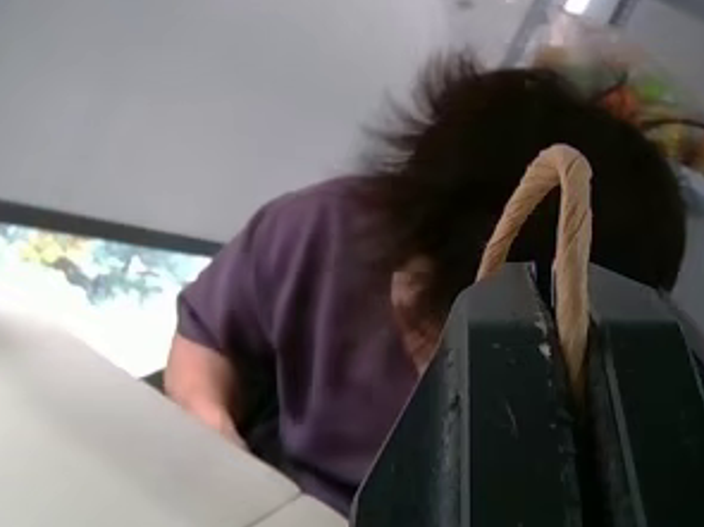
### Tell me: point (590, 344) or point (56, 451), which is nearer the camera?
point (590, 344)

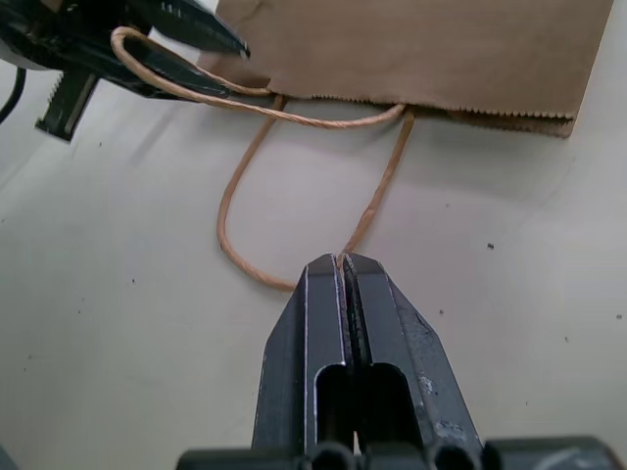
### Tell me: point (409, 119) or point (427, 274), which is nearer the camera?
point (427, 274)

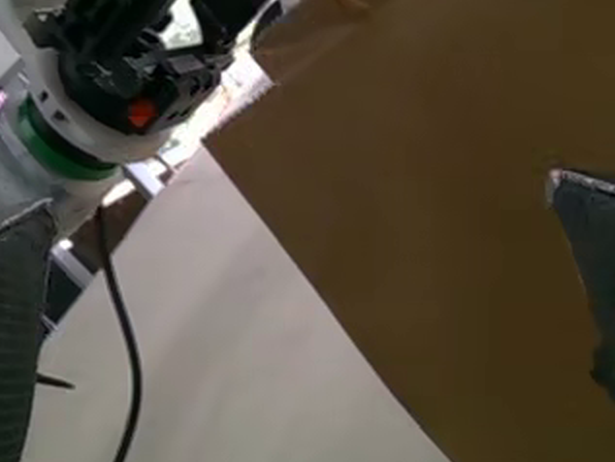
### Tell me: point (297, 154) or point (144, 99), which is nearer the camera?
point (297, 154)

